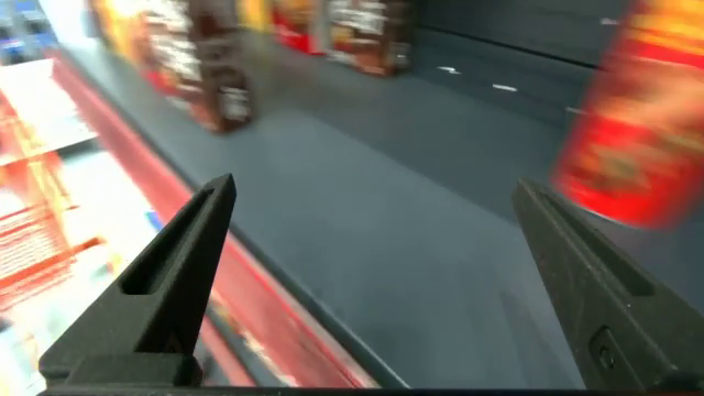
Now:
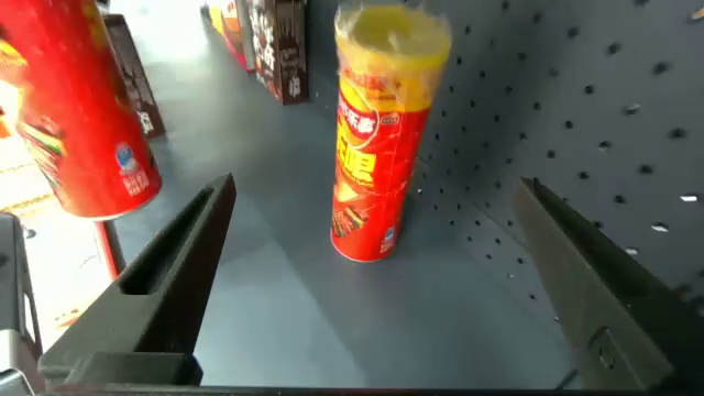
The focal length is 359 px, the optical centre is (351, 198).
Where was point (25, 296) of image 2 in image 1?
hidden
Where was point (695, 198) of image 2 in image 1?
out of view
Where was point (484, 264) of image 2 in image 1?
out of view
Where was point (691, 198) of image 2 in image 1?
out of view
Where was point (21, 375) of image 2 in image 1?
out of view
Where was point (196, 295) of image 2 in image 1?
on the gripper
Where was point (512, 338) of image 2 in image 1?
out of view
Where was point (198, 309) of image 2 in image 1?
on the gripper
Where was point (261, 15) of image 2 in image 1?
out of view
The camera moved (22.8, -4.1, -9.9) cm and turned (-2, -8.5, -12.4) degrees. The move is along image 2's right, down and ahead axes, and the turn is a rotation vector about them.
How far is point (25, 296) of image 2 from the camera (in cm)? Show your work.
Match in image 1: hidden, so can't triangulate
Estimated depth ≈ 43.8 cm
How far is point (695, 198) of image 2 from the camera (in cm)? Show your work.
Match in image 1: out of view, so can't triangulate
Estimated depth ≈ 20.0 cm
